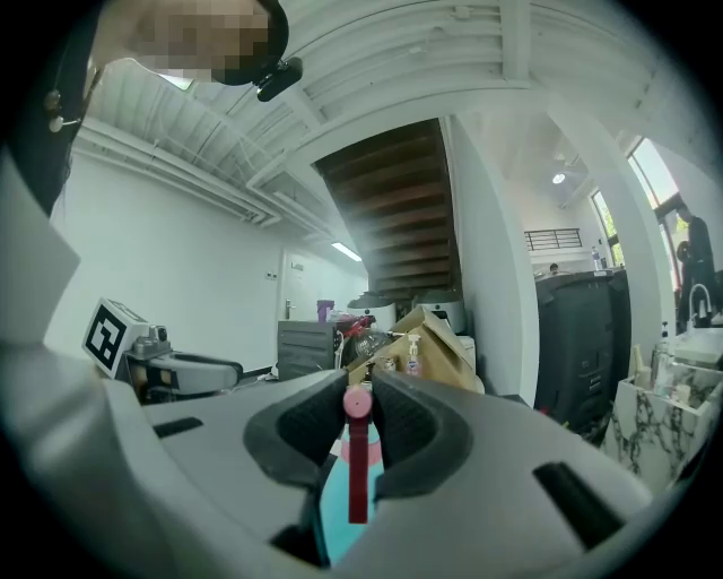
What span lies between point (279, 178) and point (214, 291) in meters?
1.590

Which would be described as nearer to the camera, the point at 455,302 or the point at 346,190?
the point at 455,302

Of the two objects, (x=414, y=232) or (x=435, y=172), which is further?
(x=414, y=232)

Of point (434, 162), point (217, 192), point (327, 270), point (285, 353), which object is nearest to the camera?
point (285, 353)

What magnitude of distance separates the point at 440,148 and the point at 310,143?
117.2 cm

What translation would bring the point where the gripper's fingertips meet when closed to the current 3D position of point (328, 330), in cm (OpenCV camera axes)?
(-18.8, 19.9, 85.1)

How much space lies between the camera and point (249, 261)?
214.6cm

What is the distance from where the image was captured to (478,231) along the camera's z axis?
120.3cm

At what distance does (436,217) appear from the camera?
172.4cm

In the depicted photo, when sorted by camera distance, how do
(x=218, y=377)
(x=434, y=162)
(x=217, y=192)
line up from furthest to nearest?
(x=217, y=192) > (x=434, y=162) > (x=218, y=377)

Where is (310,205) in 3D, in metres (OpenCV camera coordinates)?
(-0.738, -1.166, 2.241)

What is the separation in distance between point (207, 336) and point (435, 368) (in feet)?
7.741

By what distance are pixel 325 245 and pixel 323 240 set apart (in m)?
0.355

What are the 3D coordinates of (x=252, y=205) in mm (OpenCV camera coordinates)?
(-1423, -1064, 1874)

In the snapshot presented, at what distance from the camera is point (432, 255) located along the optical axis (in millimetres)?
2104

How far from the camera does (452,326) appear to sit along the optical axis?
1411mm

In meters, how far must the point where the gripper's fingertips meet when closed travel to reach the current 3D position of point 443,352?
0.588

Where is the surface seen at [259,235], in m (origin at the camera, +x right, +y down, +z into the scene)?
(-1.547, -0.773, 2.292)

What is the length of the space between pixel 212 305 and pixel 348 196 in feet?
6.844

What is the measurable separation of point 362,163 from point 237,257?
194.4 centimetres

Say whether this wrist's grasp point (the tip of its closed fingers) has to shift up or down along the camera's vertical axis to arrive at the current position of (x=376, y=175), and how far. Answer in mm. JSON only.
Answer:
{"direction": "up", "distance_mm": 1201}

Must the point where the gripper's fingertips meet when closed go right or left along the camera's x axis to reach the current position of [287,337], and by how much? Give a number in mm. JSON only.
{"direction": "left", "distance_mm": 504}

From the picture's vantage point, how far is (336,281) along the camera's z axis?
152.87 inches

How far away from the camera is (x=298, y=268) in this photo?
2.961 meters

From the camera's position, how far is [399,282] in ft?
8.576

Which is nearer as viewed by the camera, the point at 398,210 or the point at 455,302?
the point at 455,302

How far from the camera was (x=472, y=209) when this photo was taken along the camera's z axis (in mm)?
1250
